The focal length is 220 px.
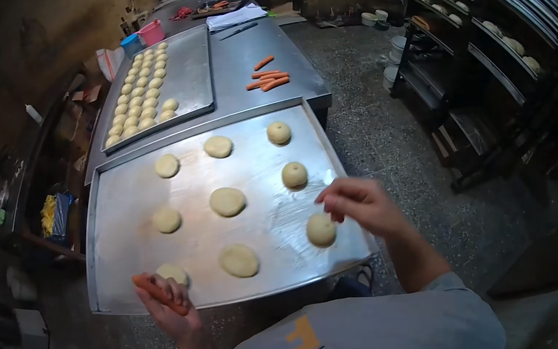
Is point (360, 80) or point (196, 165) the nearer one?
point (196, 165)

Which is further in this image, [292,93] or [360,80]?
[360,80]

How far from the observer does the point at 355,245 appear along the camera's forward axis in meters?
0.410

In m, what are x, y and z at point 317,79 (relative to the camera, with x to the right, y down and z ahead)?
(0.124, -0.307, 0.668)

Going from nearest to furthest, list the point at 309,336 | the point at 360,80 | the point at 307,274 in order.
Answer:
the point at 309,336
the point at 307,274
the point at 360,80

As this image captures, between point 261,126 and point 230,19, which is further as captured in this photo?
point 230,19

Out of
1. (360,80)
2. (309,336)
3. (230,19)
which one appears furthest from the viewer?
(360,80)

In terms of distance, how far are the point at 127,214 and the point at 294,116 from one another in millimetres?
515

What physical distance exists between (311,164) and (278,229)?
16.9 cm

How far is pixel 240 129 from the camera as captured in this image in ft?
1.883

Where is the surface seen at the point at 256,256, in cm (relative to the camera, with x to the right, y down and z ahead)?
(-4.4, 16.0, 41.7)

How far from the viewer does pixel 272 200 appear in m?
0.475

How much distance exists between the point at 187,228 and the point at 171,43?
1014 mm

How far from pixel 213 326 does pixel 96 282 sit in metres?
0.983

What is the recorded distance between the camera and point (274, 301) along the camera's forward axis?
1.141 meters

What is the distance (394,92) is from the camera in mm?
1723

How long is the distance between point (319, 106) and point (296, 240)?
364 mm

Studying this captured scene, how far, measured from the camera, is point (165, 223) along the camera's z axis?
454 millimetres

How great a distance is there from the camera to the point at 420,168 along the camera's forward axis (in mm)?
1426

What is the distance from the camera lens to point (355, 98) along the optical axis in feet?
5.978

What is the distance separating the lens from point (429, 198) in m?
1.318

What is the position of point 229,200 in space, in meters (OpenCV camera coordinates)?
(-0.107, 0.056, 0.473)

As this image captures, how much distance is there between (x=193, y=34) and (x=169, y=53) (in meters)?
0.174
